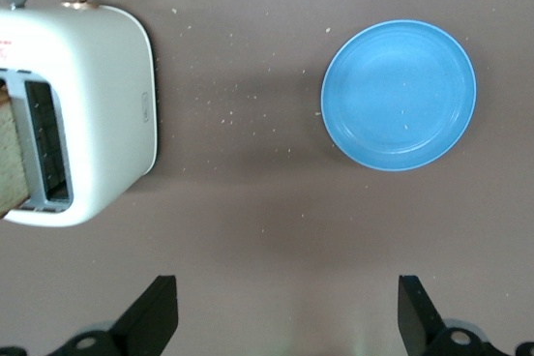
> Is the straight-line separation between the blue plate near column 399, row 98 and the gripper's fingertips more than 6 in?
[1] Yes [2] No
[1]
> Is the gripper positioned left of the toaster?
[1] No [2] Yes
[1]
